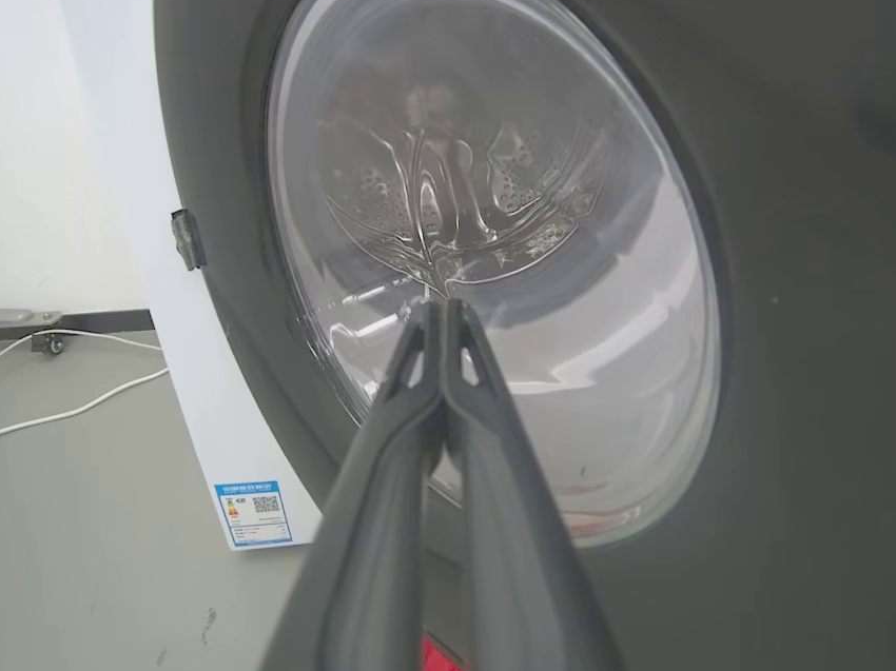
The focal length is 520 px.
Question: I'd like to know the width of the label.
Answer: 69mm.

